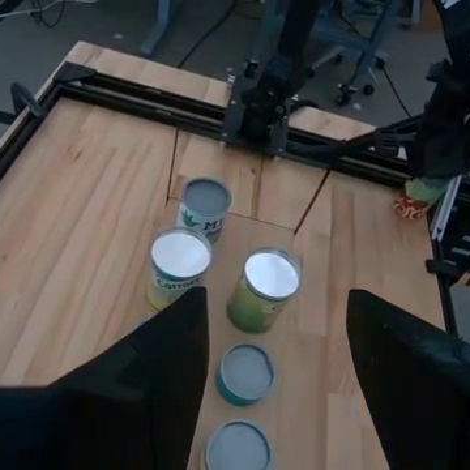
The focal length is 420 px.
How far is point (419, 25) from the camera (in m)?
3.350
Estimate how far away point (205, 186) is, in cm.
55.2
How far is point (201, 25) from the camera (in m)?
2.796
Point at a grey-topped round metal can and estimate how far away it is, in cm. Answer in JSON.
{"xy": [206, 195], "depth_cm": 54.3}
